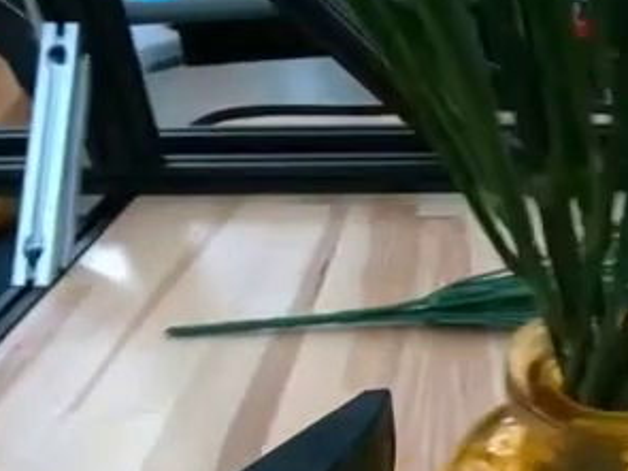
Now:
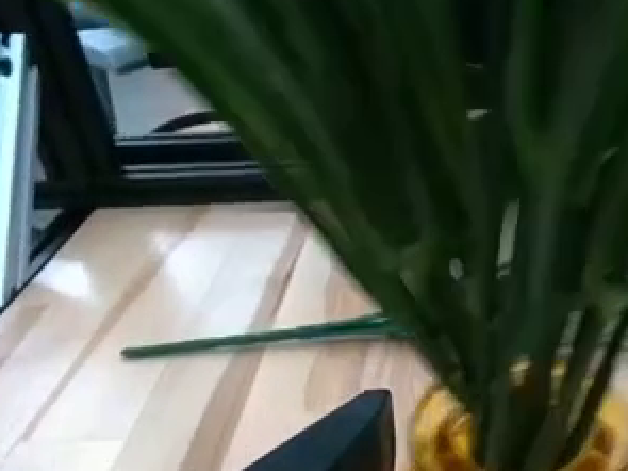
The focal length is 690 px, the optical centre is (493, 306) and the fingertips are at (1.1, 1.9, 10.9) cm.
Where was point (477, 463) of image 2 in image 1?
[570, 394]
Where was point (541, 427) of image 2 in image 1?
out of view
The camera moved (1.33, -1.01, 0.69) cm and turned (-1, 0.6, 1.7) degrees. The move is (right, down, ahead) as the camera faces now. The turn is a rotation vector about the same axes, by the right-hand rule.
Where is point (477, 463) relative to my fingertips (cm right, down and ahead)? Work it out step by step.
In image 1: (570, 394)
Lens distortion: small
Corrected for the turn = (570, 394) rotated by (1, -0.6, -1.7) degrees = (565, 379)
Disparity in x = 565 − 477 = 88 px
Pixels from centre = 565 − 493 = 72 px
Depth = (focal length × move right − pixels from centre × move ahead) ÷ disparity = (690 × 1.33 − 72 × 0.69) ÷ 88 = (917.7 − 49.68) ÷ 88 = 868.02 ÷ 88 = 9.9 cm
Right of the camera = (x − centre x) × depth ÷ focal length = (477 − 493) × 9.9 ÷ 690 = -0.2 cm
Down from the camera = (y − centre y) × depth ÷ focal length = (463 − 306) × 9.9 ÷ 690 = 2.3 cm
Offset = (right, down, depth) − fingertips = (-0.2, 2.3, 9.9) − (1.1, 1.9, 10.9) = (-1.3, 0.4, -1.0) cm
Would closing now pinch that exact spot? yes
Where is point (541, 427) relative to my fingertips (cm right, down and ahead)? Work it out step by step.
In image 1: out of view, so can't triangulate
Estimated depth ≈ 9.2 cm
Right of the camera = (x − centre x) × depth ÷ focal length = (541 − 493) × 9.2 ÷ 690 = 0.6 cm
Down from the camera = (y − centre y) × depth ÷ focal length = (427 − 306) × 9.2 ÷ 690 = 1.6 cm
Offset = (right, down, depth) − fingertips = (0.6, 1.6, 9.2) − (1.1, 1.9, 10.9) = (-0.5, -0.3, -1.7) cm
Would closing now pinch that exact spot? yes
